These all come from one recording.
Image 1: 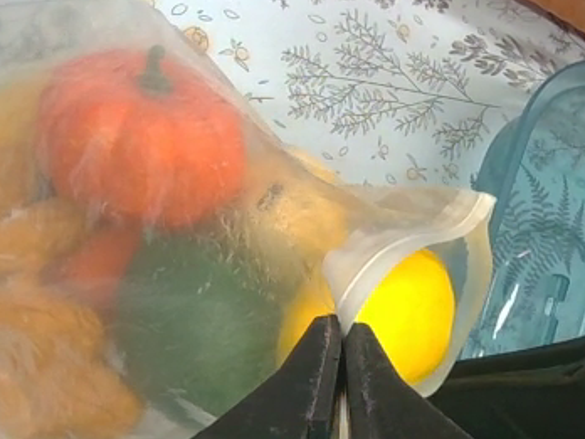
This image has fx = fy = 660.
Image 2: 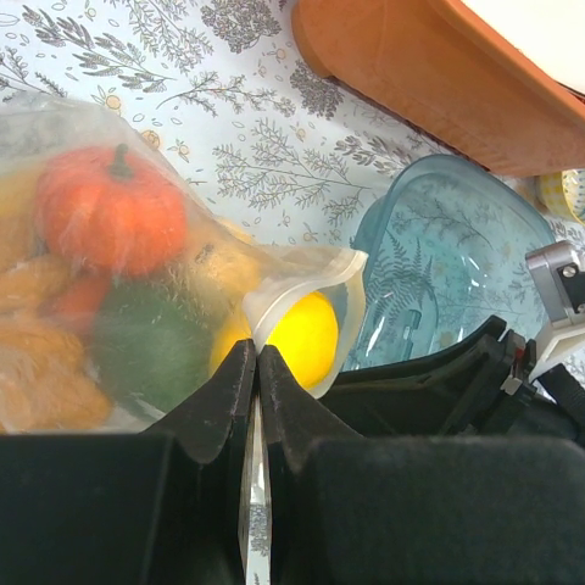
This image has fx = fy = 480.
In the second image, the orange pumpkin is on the left.
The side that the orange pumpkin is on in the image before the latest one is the left.
